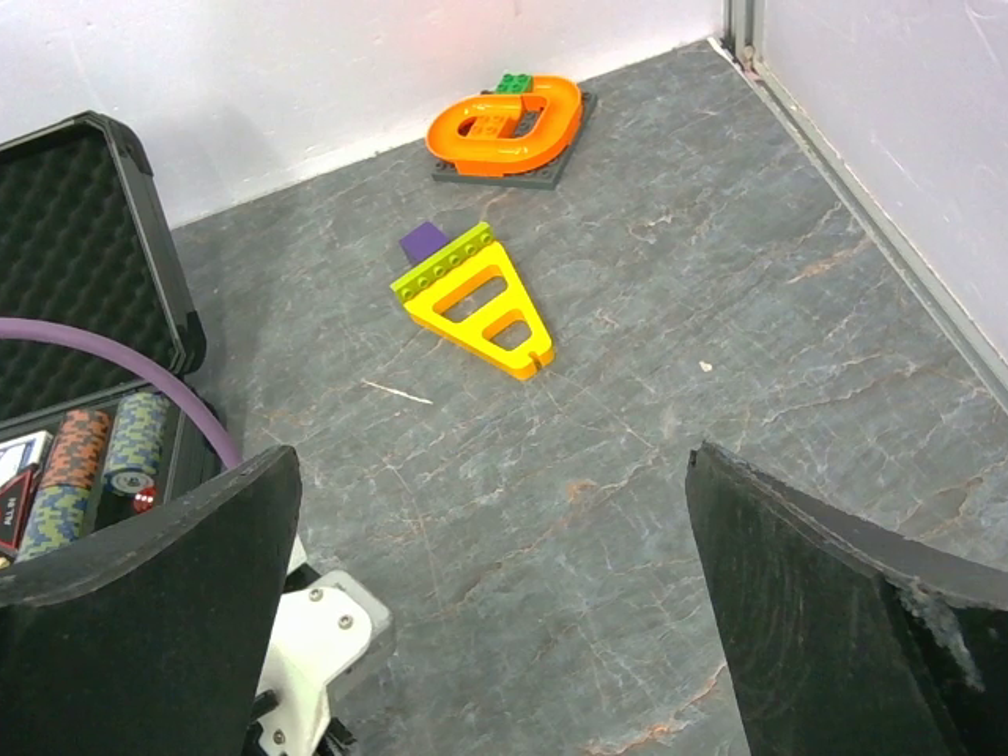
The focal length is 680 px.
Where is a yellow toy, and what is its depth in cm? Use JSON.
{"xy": [471, 260], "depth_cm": 56.4}
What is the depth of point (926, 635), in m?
0.066
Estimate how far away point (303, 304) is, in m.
0.615
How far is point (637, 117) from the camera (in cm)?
63.8
